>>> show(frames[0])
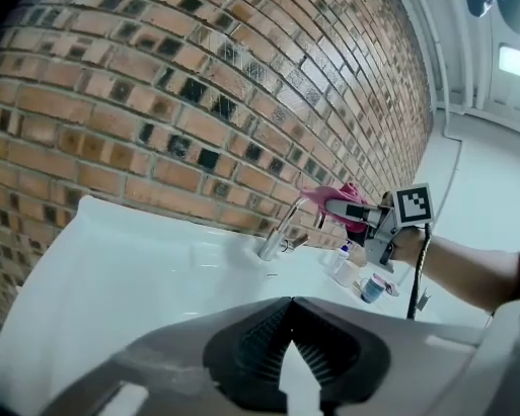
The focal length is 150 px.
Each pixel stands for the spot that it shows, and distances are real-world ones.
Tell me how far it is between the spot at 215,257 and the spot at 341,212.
32.5cm

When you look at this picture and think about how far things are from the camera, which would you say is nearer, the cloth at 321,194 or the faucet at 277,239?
the cloth

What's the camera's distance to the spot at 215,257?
39.0cm

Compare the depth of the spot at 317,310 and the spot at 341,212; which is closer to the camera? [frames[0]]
the spot at 317,310

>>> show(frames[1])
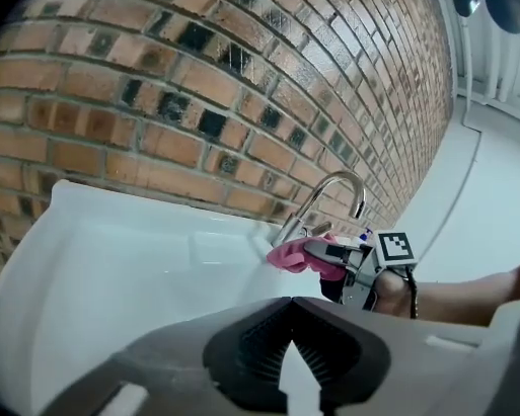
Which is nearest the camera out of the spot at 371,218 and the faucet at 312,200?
the faucet at 312,200

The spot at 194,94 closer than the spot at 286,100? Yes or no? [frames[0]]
yes

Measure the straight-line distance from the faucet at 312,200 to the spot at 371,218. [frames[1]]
65.2cm

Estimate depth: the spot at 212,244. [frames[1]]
31.8cm

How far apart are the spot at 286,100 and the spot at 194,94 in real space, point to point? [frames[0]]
23.2cm

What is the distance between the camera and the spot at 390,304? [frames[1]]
15.2cm

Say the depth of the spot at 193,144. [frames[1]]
26.4cm

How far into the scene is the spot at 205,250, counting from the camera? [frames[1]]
29.9cm

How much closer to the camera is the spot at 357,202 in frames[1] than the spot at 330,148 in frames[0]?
26.1cm

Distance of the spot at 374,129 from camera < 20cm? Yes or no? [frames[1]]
no

